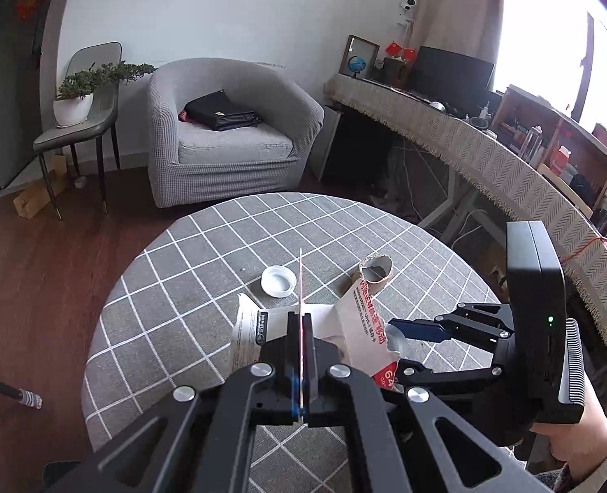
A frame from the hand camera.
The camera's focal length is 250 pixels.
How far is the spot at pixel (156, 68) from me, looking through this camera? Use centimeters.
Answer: 87.9 centimeters
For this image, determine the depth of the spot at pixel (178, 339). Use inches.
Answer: 6.5 inches
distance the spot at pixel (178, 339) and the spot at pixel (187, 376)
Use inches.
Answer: 1.2 inches
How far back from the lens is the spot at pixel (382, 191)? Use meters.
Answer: 1.699 meters
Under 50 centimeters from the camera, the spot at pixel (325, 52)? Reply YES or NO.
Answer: NO
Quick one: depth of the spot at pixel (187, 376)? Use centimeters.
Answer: 14.6 centimeters
